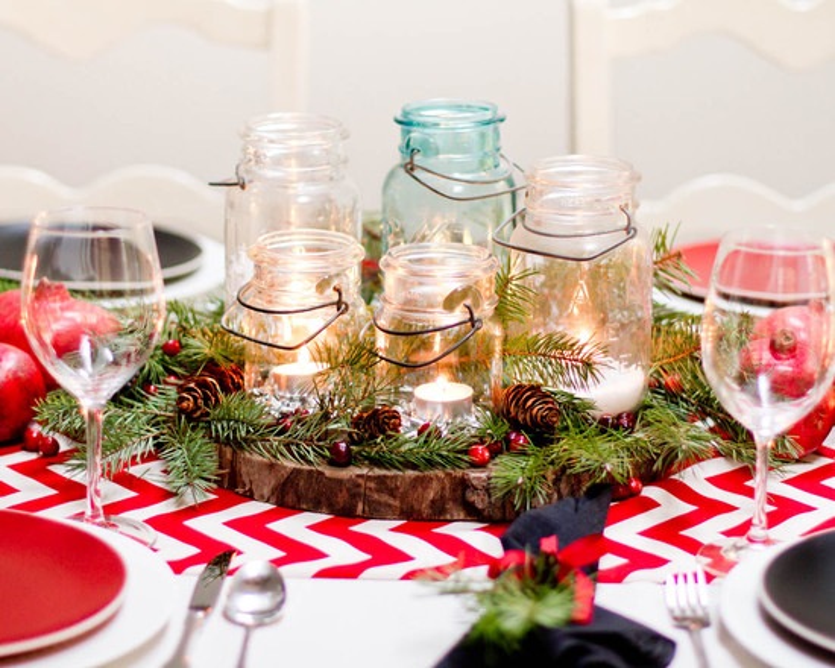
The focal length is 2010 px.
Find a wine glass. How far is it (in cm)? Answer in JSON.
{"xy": [94, 316], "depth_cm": 127.9}
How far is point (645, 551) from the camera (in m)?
1.274
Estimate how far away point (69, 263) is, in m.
1.255
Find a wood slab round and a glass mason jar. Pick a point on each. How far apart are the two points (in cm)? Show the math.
Wood slab round: at (371, 491), depth ≈ 132.3 cm
Glass mason jar: at (588, 270), depth ≈ 142.5 cm
Gap in the image plane ≈ 21.1 cm
Depth gap = 142.5 - 132.3 = 10.2 cm
Total distance = √(gap in the image plane² + depth gap²) = √(21.1² + 10.2²) = 23.4 cm
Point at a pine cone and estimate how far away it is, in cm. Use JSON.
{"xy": [529, 407], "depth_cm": 136.8}
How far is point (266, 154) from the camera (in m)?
1.553
